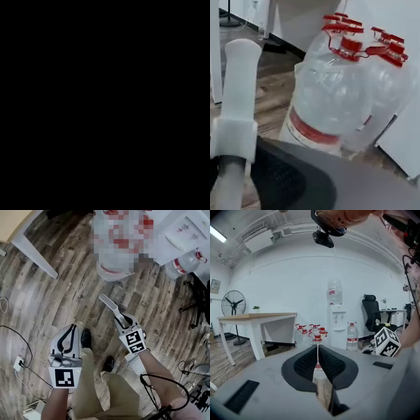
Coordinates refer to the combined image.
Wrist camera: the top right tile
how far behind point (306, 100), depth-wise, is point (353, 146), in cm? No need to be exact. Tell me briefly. Point (353, 146) is 32 centimeters farther back.
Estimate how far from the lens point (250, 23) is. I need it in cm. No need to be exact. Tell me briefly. Its depth is about 180 centimeters.
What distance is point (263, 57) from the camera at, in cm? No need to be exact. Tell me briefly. 124 centimeters.
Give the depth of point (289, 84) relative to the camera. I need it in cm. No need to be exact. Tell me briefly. Point (289, 84) sits about 104 centimeters away.
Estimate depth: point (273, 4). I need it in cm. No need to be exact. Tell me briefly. Its depth is about 136 centimeters.
